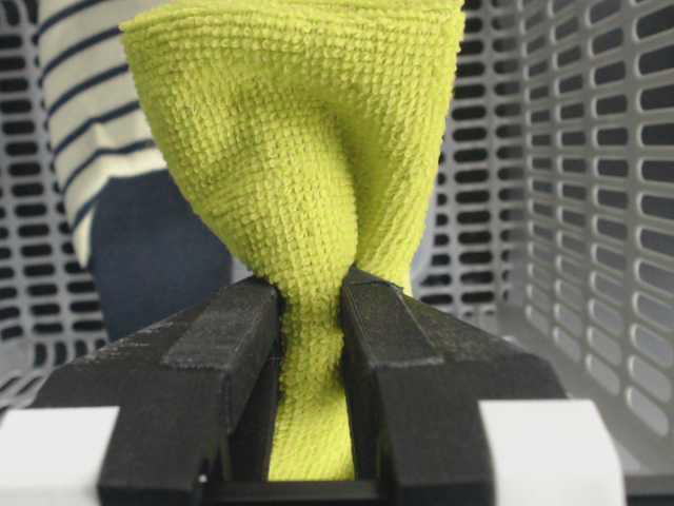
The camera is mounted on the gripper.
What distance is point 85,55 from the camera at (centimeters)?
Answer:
approx. 28.3 cm
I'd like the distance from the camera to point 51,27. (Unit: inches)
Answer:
approx. 11.5 in
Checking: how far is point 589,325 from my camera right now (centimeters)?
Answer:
approx. 34.5 cm
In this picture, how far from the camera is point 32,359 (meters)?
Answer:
approx. 0.429 m
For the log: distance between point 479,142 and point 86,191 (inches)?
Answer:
approx. 9.7 in
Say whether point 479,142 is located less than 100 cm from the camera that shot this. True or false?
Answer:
true
